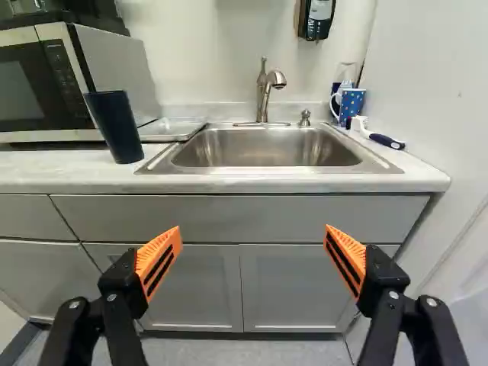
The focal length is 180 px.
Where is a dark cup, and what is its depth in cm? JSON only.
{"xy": [117, 129], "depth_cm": 43.8}
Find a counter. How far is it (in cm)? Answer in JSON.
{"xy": [69, 172], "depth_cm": 45.0}
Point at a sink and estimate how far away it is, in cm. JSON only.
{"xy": [263, 170], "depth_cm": 43.6}
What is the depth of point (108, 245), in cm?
50.7
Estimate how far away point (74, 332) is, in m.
0.087
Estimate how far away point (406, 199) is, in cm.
42.1
